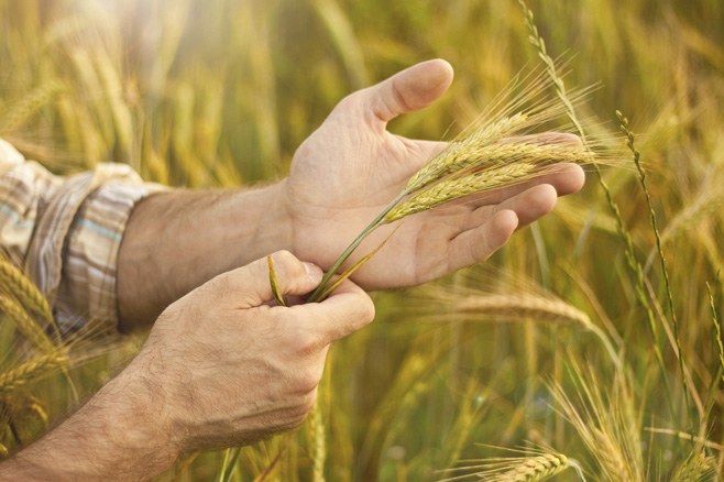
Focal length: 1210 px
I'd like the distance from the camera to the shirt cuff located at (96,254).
The depth is 779 mm.
